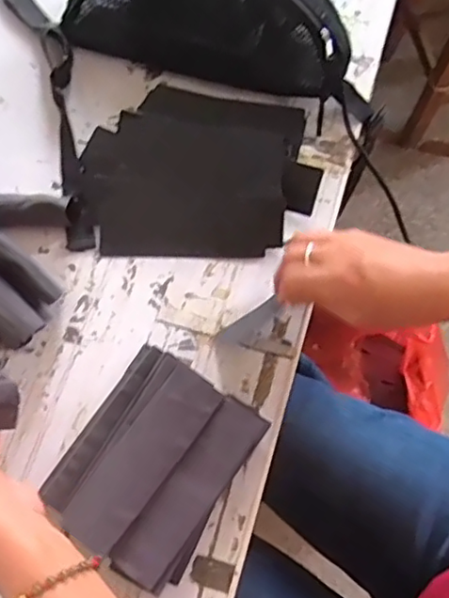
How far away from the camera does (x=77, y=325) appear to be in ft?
1.76

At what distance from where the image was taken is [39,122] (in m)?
0.61

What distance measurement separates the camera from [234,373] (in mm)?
520

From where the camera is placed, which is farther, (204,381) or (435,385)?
(435,385)

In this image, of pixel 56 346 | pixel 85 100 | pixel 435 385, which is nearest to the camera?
pixel 56 346

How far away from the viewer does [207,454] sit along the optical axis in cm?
47.1

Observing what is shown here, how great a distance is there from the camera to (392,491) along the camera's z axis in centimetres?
52.6

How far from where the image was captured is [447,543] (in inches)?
20.06

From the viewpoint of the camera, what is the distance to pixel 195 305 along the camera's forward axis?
0.55 meters

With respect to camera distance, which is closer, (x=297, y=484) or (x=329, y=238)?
(x=329, y=238)

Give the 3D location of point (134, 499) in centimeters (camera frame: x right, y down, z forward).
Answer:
(-6.8, 15.3, 45.2)

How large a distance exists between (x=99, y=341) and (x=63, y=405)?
0.06 m

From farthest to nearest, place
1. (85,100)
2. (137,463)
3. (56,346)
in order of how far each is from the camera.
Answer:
1. (85,100)
2. (56,346)
3. (137,463)

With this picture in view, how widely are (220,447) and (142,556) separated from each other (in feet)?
0.33

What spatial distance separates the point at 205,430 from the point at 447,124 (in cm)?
127.5

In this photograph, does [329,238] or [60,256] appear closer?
[329,238]

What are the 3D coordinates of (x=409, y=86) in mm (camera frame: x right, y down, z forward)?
(468, -532, 1591)

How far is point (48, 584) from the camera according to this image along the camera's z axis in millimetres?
338

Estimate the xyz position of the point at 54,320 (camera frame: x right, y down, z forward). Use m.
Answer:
(-0.150, 0.020, 0.537)

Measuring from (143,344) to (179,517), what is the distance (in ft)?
0.50

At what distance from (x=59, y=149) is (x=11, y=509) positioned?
1.169ft

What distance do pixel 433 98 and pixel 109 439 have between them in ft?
4.06

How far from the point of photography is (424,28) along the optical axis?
141.5cm
